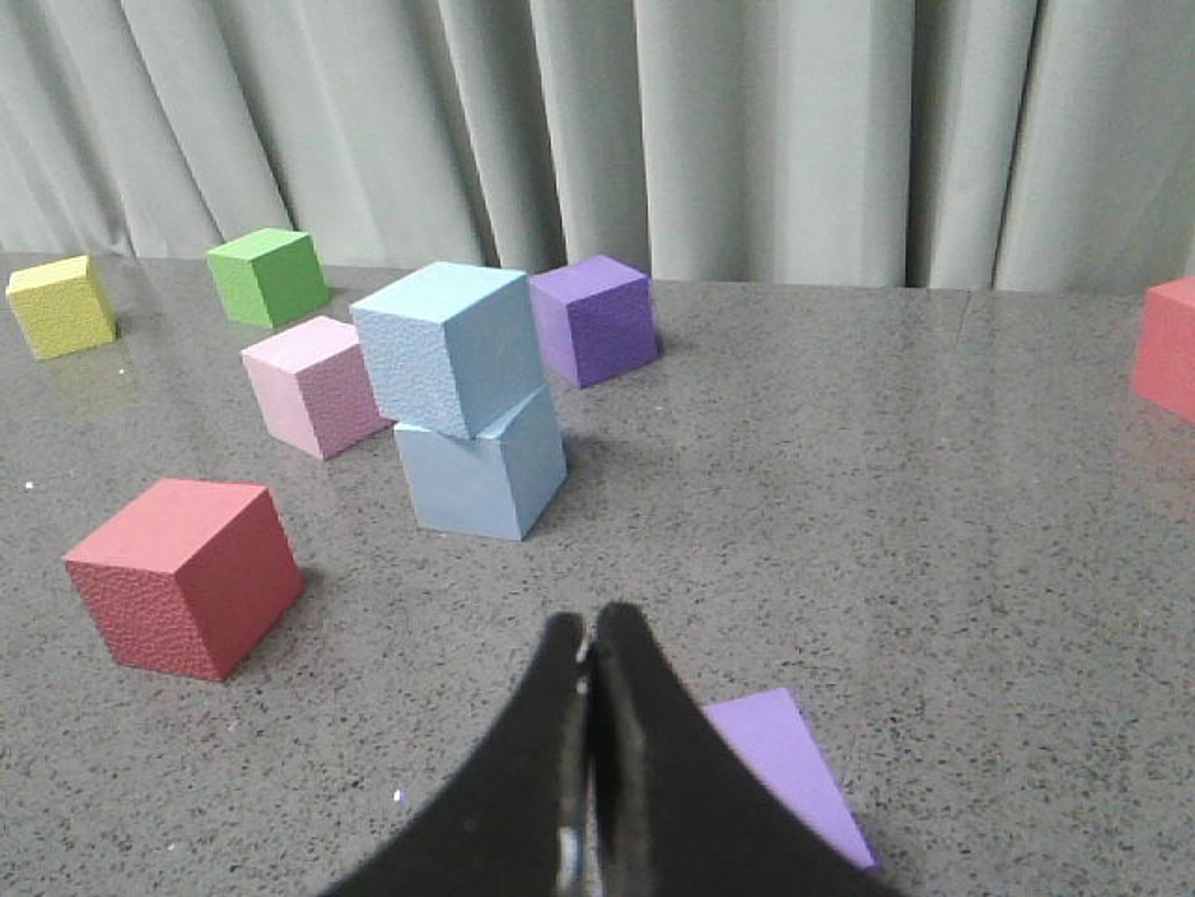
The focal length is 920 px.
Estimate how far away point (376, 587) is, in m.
0.437
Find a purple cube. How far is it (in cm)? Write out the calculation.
Pixel: (594, 318)
Opposite edges: (578, 263), (615, 377)
Span in pixels = √((615 - 578)² + (377 - 263)²) = 120 px
Real span ≈ 7.9 cm
Depth = focal length × real span / span in pixels = 920 × 7.9 / 120 = 60.6 cm
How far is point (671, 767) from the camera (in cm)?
7.8
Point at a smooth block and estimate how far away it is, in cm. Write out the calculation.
Pixel: (482, 473)
Opposite edges: (409, 493), (565, 456)
Span in pixels = √((565 - 409)² + (493 - 456)²) = 160 px
Real span ≈ 8.3 cm
Depth = focal length × real span / span in pixels = 920 × 8.3 / 160 = 47.7 cm
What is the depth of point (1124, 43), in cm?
53.9
